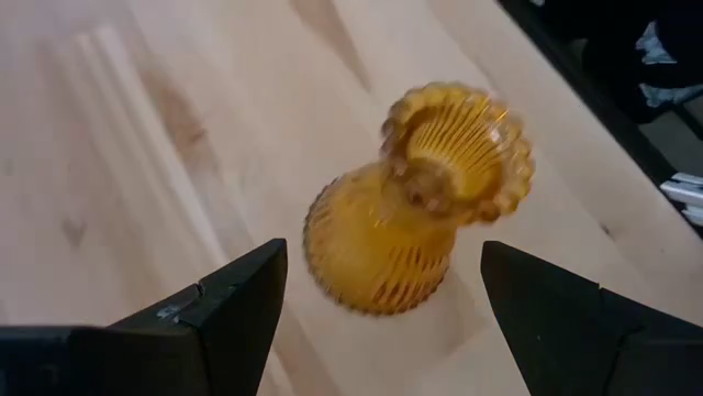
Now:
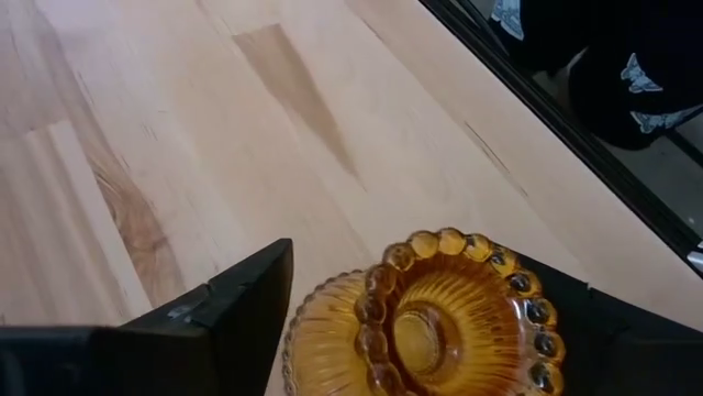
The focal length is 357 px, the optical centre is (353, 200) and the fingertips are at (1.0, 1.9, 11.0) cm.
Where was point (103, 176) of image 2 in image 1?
[147, 78]
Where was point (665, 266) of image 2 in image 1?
[640, 194]
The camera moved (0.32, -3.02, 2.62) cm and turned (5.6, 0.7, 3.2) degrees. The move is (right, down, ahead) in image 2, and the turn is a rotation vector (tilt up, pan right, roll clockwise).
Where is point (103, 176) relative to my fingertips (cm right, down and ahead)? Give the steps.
Same point in image 1: (147, 78)
Lens distortion: small
With the camera's turn undone = (147, 78) rotated by (-5.6, -0.7, -3.2) degrees = (141, 127)
Disparity in y = 127 − 176 = -49 px
Pixels from centre = 127 − 200 = -73 px
Depth = (focal length × move down − pixels from centre × move ahead) / disparity = (357 × (-3.02) − (-73) × 2.62) / (-49) = (-1078.14 − (-191.26)) / (-49) = -886.88 / (-49) = 18.1 cm
Right of the camera = (x − centre x) × depth / focal length = (103 − 353) × 18.1 / 357 = -12.7 cm
Down from the camera = (y − centre y) × depth / focal length = (176 − 200) × 18.1 / 357 = -1.2 cm
Offset = (right, down, depth) − fingertips = (-12.7, -1.2, 18.1) − (1.0, 1.9, 11.0) = (-13.7, -3.1, 7.1) cm
Between the fingers? no
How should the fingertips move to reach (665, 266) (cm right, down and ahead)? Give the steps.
Same point in image 1: (640, 194)
Lens distortion: small
With the camera's turn undone = (640, 194) rotated by (-5.6, -0.7, -3.2) degrees = (633, 213)
Disparity in y = 213 − 266 = -53 px
Pixels from centre = 213 − 200 = 13 px
Depth = (focal length × move down − pixels from centre × move ahead) / disparity = (357 × (-3.02) − 13 × 2.62) / (-53) = (-1078.14 − 34.06) / (-53) = -1112.2 / (-53) = 21.0 cm
Right of the camera ≈ 18.6 cm
Down from the camera ≈ 3.9 cm
Offset = (right, down, depth) − fingertips = (18.6, 3.9, 21.0) − (1.0, 1.9, 11.0) = (17.6, 2.0, 10.0) cm
Between the fingers? no
